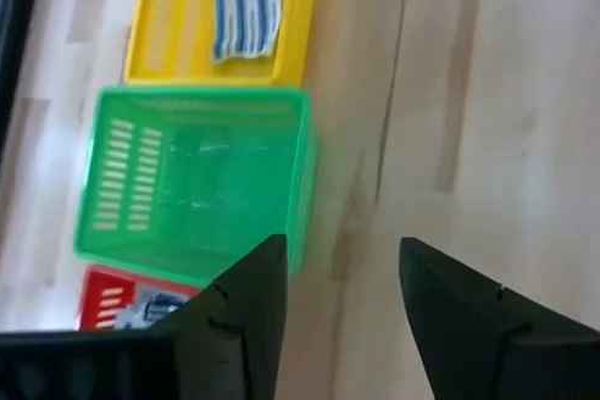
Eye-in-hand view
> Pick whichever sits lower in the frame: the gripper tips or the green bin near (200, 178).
the gripper tips
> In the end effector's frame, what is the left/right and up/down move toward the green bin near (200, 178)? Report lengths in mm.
92 millimetres to the left and 40 millimetres down
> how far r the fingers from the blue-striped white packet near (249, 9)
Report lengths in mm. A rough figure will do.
~233 millimetres
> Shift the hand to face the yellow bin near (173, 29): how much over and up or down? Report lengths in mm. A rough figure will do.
108 millimetres to the left and 63 millimetres up
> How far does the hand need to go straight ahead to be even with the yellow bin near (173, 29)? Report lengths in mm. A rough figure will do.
~201 millimetres
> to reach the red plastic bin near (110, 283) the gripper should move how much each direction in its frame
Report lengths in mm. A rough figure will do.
142 millimetres to the left, 93 millimetres down and 122 millimetres forward
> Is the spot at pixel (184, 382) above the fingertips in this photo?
no
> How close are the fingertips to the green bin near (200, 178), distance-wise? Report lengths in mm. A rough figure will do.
~204 millimetres
